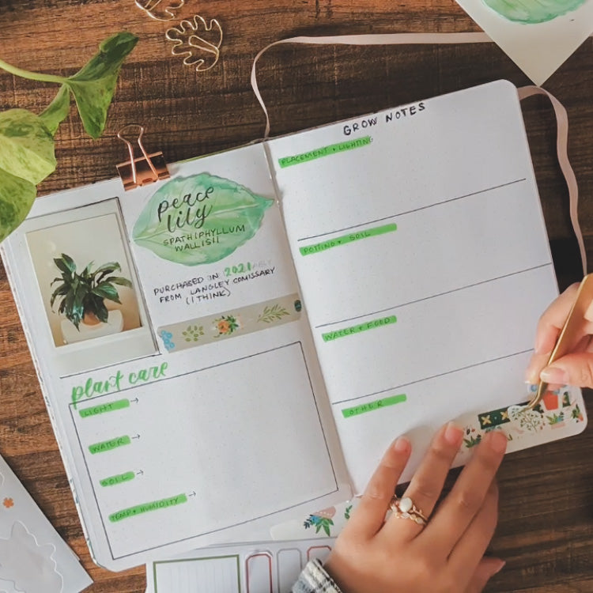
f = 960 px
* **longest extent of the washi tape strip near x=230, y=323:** 3.1 inches
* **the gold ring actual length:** 0.9 inches
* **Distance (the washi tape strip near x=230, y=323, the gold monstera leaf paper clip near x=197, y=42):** 6.3 inches
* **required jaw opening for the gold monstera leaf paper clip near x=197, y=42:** 1.2 inches
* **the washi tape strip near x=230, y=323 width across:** 0.6 inches
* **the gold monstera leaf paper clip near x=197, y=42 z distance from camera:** 21.3 inches
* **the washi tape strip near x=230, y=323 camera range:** 21.0 inches
